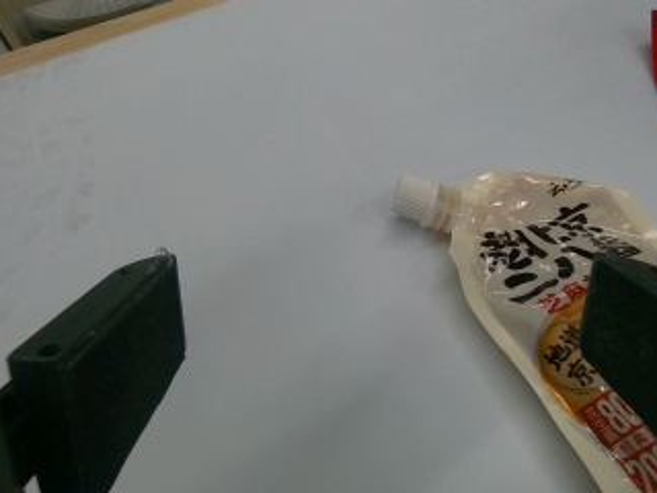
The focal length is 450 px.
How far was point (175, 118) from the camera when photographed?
271 mm

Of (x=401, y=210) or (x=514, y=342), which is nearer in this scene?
(x=514, y=342)

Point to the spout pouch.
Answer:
(563, 309)

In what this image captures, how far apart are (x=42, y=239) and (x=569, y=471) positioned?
0.241 m

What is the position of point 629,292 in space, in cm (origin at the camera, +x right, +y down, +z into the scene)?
(5.0, 0.8, 7.4)

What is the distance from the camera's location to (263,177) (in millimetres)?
233

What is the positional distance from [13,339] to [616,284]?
0.212 meters

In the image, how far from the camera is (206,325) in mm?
181

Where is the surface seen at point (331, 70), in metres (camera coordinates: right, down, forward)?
(0.002, -0.115, 0.291)

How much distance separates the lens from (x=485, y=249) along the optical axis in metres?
0.183

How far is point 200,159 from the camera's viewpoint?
24.6cm

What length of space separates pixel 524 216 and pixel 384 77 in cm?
13.7

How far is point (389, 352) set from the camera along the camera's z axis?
16.7 centimetres

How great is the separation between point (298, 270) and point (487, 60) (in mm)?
196

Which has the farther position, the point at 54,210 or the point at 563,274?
the point at 54,210

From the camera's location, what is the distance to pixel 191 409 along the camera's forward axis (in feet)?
0.525

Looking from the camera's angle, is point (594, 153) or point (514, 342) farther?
point (594, 153)

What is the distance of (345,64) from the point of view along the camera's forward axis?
29.4cm
